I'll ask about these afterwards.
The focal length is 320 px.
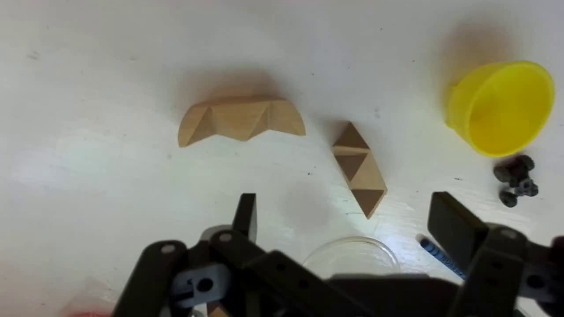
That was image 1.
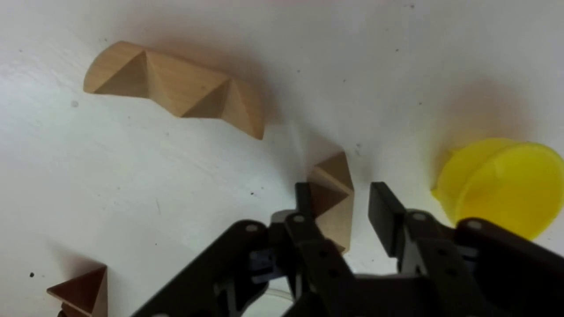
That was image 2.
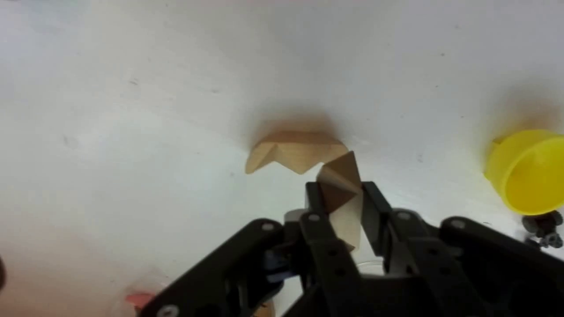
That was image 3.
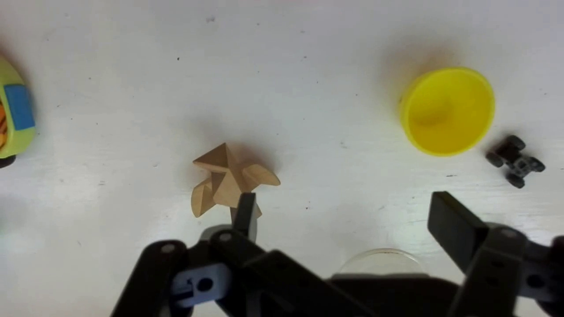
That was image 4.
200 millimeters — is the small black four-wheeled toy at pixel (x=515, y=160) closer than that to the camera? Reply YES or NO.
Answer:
NO
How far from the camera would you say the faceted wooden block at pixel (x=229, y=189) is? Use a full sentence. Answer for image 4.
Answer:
The camera's distance to the faceted wooden block at pixel (x=229, y=189) comes out to 236 millimeters.
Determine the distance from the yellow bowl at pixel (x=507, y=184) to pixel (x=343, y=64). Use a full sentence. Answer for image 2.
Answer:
The yellow bowl at pixel (x=507, y=184) and pixel (x=343, y=64) are 113 millimeters apart.
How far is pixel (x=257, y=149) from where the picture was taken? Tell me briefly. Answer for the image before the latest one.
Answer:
The z-distance from the camera to pixel (x=257, y=149) is 207 millimeters.
